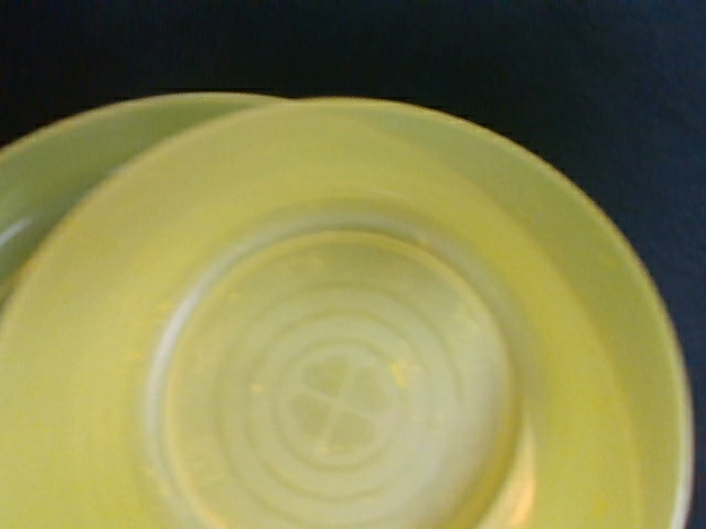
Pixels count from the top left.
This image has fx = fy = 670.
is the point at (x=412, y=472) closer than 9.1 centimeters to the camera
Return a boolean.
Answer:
false
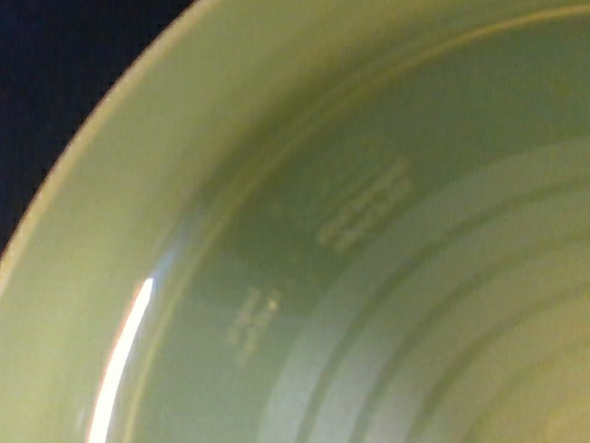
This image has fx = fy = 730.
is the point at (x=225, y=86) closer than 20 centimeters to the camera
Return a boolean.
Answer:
true
